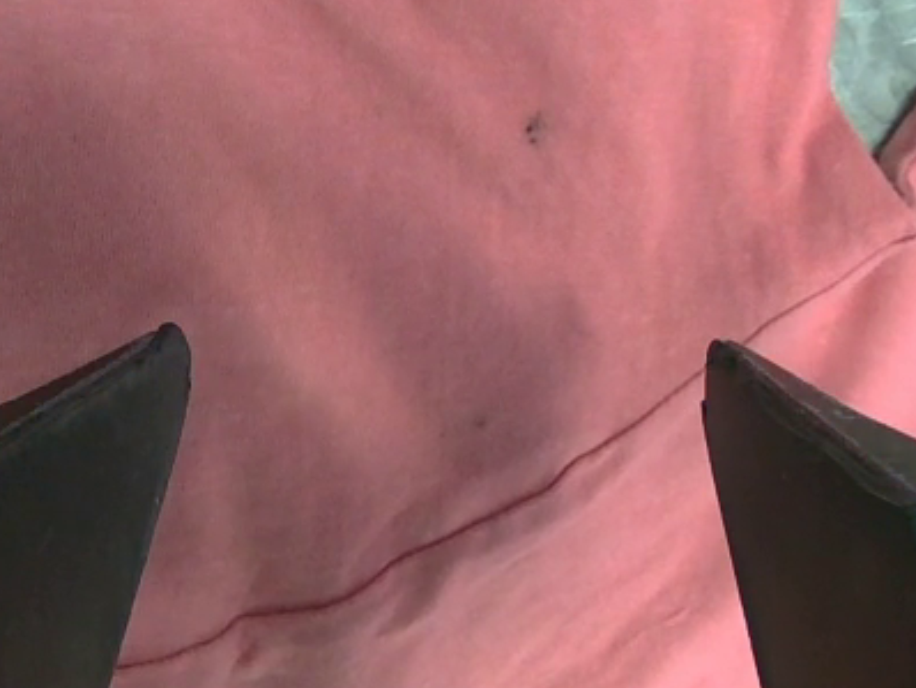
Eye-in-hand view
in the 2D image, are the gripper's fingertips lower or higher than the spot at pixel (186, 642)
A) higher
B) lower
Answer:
A)
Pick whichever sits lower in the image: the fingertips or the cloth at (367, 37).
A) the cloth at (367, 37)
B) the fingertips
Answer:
B)
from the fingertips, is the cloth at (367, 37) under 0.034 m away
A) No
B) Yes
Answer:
A)
